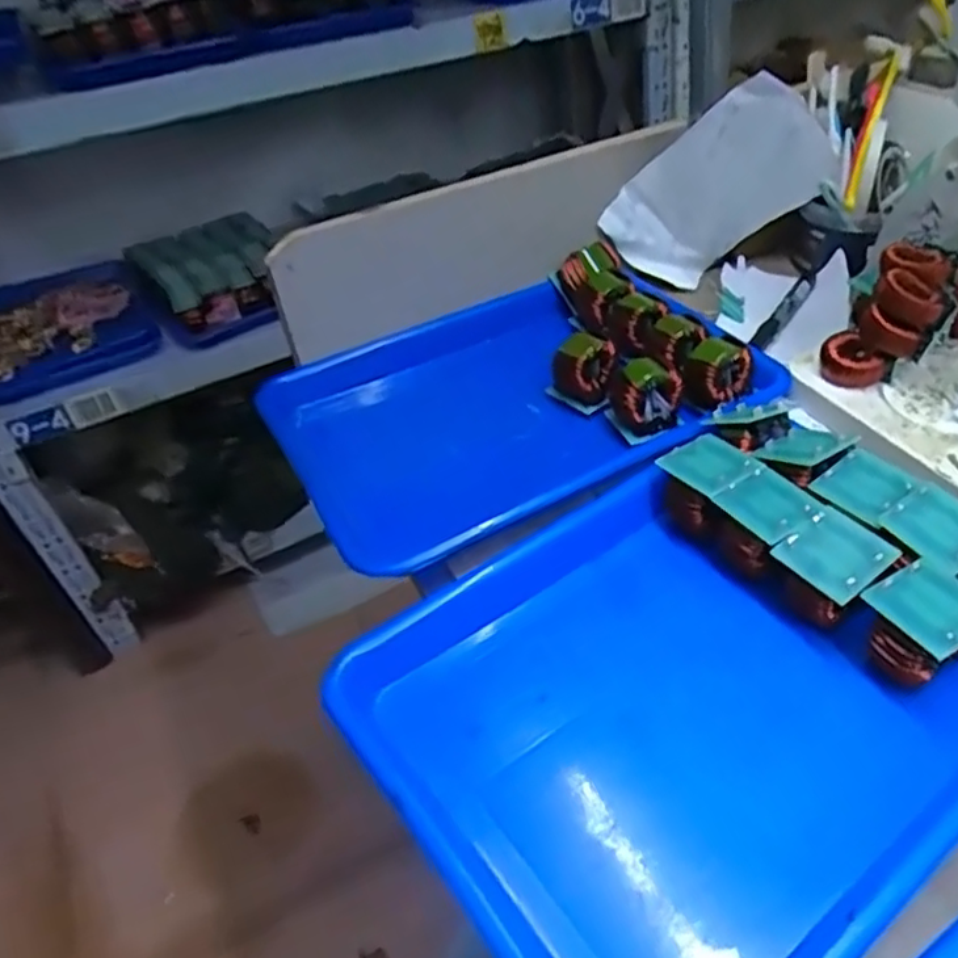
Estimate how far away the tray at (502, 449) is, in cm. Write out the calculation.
Opposite edges: (354, 570), (687, 405)
Physical size ≈ 27.9 cm
Size in the image = √((687 - 354)² + (570 - 405)²) = 372 px
Focal length ≈ 790 px
Distance from the camera = focal length × physical size / size in the image = 790 × 27.9 / 372 = 59.2 cm
